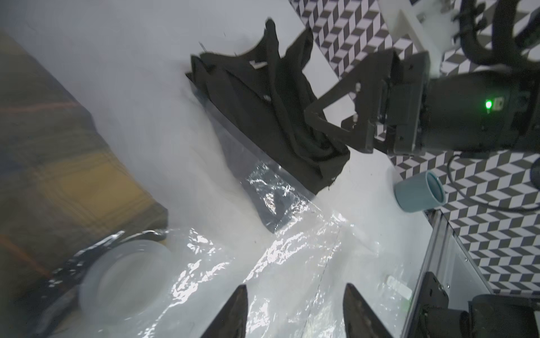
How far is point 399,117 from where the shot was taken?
0.139 m

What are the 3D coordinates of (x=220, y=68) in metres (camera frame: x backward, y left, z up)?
(-0.249, 0.077, 0.131)

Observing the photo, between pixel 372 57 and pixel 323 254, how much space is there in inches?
9.59

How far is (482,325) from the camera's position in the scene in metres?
0.244

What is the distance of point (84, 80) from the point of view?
0.194 m

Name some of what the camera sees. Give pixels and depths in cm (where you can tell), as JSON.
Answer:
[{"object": "plaid shirt", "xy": [58, 175], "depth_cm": 12.8}, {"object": "transparent vacuum bag", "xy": [292, 234]}, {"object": "blue cup", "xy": [418, 191], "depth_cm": 39.6}]

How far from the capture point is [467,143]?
5.47 inches

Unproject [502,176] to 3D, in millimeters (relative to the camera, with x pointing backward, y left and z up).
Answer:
(-413, -491, -2)

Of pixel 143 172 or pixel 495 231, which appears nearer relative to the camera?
pixel 143 172

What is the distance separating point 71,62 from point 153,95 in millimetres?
73

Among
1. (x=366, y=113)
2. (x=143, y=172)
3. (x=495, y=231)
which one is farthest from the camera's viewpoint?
(x=495, y=231)

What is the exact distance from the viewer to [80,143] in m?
0.145

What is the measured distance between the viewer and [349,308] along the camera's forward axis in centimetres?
7.9

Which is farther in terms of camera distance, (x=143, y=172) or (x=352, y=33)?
(x=352, y=33)

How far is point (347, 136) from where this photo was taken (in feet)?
0.521

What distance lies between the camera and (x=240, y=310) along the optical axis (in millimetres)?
75

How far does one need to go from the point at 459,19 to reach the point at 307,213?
24.8 cm

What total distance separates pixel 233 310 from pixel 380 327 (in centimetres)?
5.2
